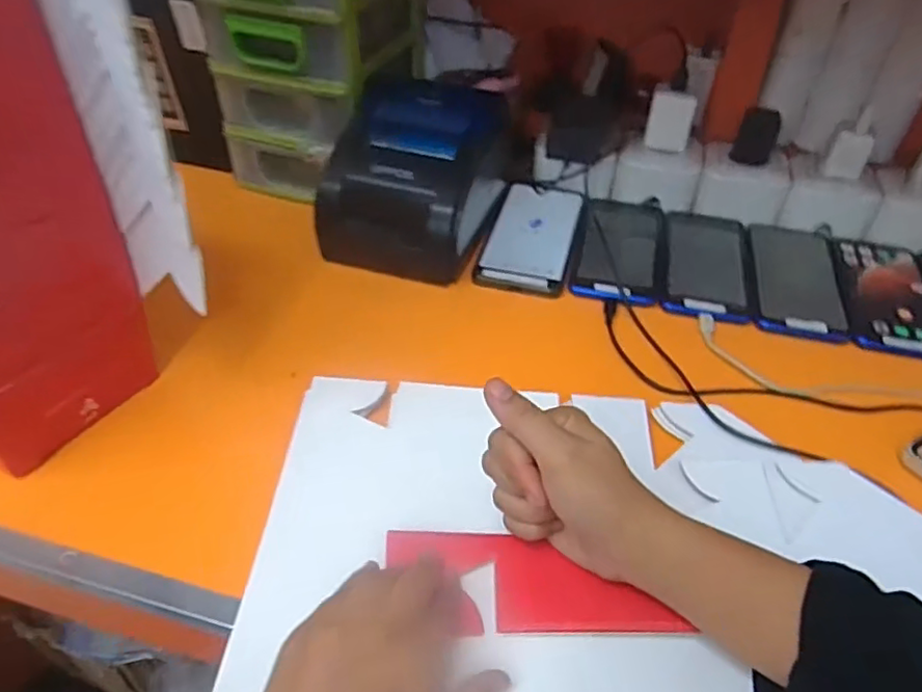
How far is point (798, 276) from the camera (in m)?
0.564
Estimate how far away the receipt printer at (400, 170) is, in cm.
56.2
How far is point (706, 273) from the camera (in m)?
0.570
